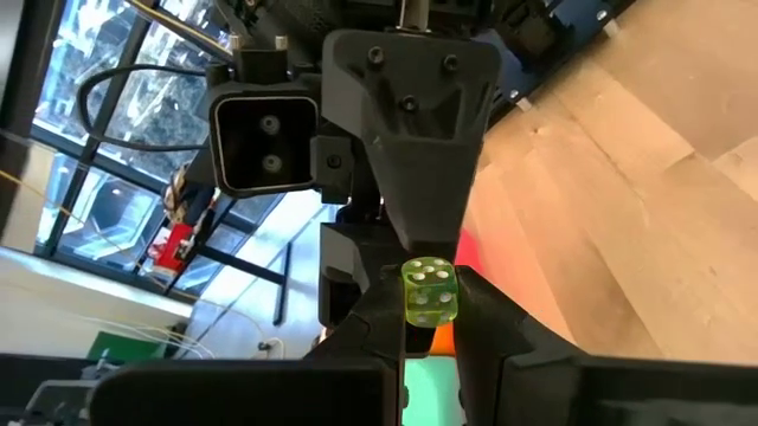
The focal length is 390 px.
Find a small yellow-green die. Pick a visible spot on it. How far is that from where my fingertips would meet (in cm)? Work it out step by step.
Where the fingertips would meet: at (418, 283), depth ≈ 11.0 cm
Small yellow-green die: at (429, 294), depth ≈ 9.7 cm
Ahead = object depth - fingertip depth = 9.7 - 11.0 = -1.3 cm
Right of the fingertips ≈ 0.2 cm
Down from the fingertips ≈ 0.1 cm
Total distance = √(ahead² + right² + down²) = √((-1.3)² + 0.2² + 0.1²) = 1.3 cm
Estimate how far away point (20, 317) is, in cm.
332.4
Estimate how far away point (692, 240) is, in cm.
25.2
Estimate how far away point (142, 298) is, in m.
3.894
